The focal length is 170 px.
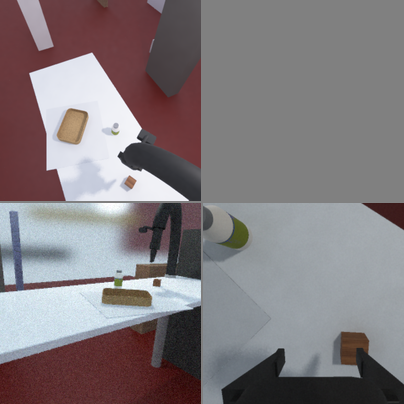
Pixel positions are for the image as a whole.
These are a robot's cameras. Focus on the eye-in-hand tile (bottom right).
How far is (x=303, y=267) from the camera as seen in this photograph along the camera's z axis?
1.027 ft

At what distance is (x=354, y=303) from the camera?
30.5 cm

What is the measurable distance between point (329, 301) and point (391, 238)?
0.505 ft

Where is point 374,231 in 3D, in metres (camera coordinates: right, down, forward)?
(0.123, -0.125, 0.284)

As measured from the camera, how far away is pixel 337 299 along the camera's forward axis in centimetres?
31.0

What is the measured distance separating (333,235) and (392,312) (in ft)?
0.568

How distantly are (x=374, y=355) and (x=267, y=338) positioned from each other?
0.668 feet

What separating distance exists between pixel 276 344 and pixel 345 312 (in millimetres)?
145

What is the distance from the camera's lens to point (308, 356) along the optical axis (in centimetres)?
33.3

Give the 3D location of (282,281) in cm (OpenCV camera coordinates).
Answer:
(-3.7, -4.0, 32.3)

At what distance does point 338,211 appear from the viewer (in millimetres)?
290

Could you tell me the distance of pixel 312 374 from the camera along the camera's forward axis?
1.103 ft

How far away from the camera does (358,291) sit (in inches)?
11.88

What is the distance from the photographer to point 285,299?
12.84 inches
